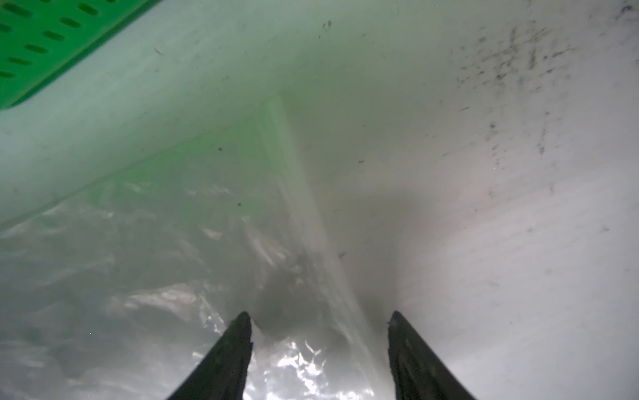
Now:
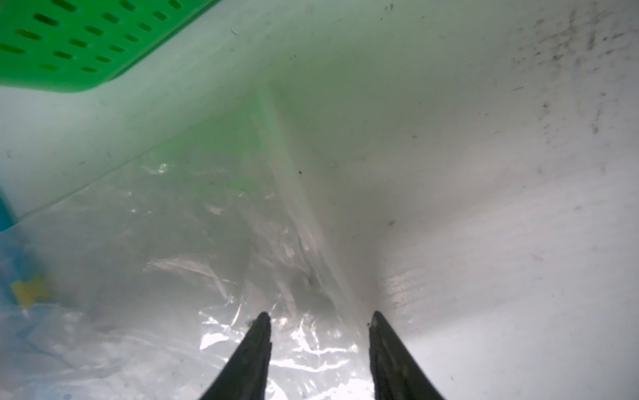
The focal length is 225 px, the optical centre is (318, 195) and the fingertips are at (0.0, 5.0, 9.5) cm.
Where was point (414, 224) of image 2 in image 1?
[381, 249]
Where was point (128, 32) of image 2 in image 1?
[30, 42]
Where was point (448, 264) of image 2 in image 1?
[406, 295]
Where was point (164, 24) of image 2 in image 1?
[79, 33]
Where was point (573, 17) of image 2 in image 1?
[513, 35]
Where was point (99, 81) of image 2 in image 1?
[1, 104]
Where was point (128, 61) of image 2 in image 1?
[37, 79]
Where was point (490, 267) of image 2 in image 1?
[447, 296]
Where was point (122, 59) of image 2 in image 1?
[29, 75]
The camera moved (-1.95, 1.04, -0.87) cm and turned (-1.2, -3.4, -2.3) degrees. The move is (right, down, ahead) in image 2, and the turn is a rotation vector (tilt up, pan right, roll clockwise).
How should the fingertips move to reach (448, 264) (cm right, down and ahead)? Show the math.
Same point in image 1: (406, 295)
Lens distortion: small
With the camera's turn undone = (406, 295) rotated by (1.2, 3.4, 2.3) degrees = (417, 296)
Shift in y = 296 - 264 = 32 px
Pixels from centre = 296 - 195 = 101 px
Depth = (focal length * move down - pixels from centre * move ahead) / shift = (225 * 1.04 - 101 * (-0.87)) / 32 = (234 - (-87.87)) / 32 = 321.87 / 32 = 10.1 cm
Right of the camera ≈ 5.9 cm
Down from the camera ≈ 2.9 cm
Offset = (right, down, depth) - fingertips = (5.9, 2.9, 10.1) - (0.0, 5.0, 9.5) = (5.9, -2.1, 0.6) cm
Would the fingertips close on that exact spot? no
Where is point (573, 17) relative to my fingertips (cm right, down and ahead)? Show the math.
Same point in image 1: (513, 35)
Lens distortion: small
With the camera's turn undone = (513, 35) rotated by (1.2, 3.4, 2.3) degrees = (548, 27)
Shift in x = 548 - 573 = -25 px
Pixels from centre = 548 - 318 = 230 px
Depth = (focal length * move right - pixels from centre * move ahead) / shift = (225 * (-1.95) - 230 * (-0.87)) / (-25) = (-438.75 - (-200.1)) / (-25) = -238.65 / (-25) = 9.5 cm
Right of the camera ≈ 10.8 cm
Down from the camera ≈ -7.1 cm
Offset = (right, down, depth) - fingertips = (10.8, -7.1, 9.5) - (0.0, 5.0, 9.5) = (10.8, -12.1, 0.0) cm
Would the fingertips close on that exact spot? no
